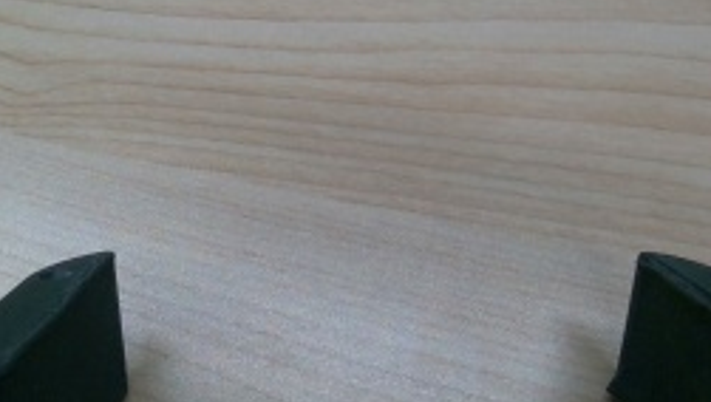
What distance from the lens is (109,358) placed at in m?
0.081

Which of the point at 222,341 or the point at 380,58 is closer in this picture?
the point at 222,341

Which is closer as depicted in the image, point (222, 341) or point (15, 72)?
point (222, 341)

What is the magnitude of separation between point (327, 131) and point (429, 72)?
2.8 cm

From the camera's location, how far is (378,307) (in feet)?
0.351

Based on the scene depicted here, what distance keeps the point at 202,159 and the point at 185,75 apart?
0.023 meters

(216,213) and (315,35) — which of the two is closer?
(216,213)

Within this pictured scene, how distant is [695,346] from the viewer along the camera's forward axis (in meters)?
0.075

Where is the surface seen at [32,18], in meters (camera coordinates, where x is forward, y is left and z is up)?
(0.142, 0.075, 0.042)

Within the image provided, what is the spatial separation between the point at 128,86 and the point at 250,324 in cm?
6.2

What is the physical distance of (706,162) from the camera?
12.8cm

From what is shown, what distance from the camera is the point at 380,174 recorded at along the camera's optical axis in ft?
0.402

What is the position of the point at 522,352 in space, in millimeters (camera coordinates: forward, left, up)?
(104, -28, -26)

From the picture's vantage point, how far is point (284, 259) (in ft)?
0.365

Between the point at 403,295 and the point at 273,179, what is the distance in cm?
3.4

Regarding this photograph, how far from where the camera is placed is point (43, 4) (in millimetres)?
145

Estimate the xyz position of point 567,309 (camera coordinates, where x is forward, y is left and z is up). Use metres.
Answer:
(0.109, -0.037, -0.019)

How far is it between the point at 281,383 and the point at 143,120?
63 millimetres

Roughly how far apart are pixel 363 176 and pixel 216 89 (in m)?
0.038

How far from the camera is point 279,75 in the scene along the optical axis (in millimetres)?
135

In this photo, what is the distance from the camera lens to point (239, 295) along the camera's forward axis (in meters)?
0.107
